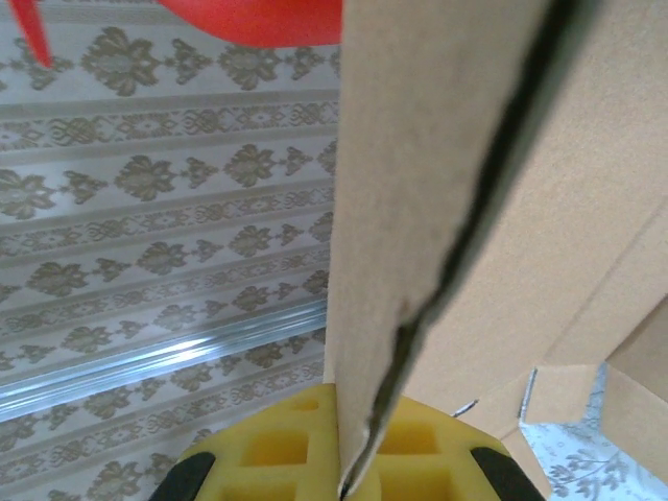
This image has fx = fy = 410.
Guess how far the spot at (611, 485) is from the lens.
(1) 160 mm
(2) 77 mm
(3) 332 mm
3

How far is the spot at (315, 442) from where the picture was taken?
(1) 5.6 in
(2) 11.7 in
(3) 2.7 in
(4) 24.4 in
3

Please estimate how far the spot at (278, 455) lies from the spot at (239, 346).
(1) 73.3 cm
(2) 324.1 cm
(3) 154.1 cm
1

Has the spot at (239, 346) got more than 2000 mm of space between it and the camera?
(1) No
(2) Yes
1

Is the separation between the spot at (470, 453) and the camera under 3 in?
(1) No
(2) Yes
2

